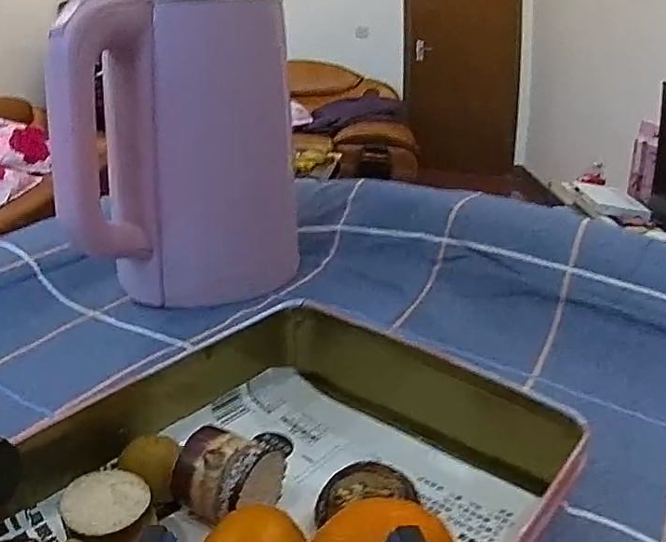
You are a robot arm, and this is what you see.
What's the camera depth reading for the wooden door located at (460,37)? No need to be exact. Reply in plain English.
In camera coordinates, the wooden door located at (460,37) has a depth of 155 in.
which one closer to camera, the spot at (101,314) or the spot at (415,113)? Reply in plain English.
Measured from the camera, the closer of the spot at (101,314) and the spot at (415,113) is the spot at (101,314).
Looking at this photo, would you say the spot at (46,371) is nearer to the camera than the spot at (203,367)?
No
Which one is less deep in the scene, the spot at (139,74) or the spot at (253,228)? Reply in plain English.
In this photo, of the spot at (139,74) and the spot at (253,228), the one closer to the camera is the spot at (139,74).
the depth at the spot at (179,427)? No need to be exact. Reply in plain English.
The z-distance from the camera to the spot at (179,427) is 9 in.
